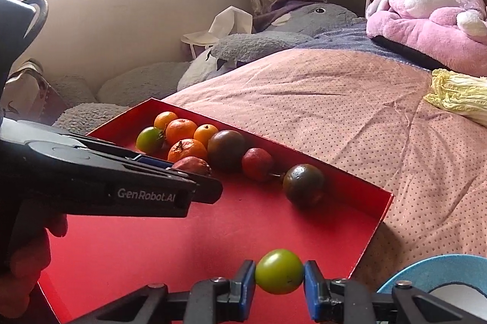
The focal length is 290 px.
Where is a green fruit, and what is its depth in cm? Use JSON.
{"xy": [279, 276], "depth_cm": 13.3}
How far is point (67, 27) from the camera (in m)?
0.707
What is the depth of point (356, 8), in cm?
122.3
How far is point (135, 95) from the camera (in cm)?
88.8
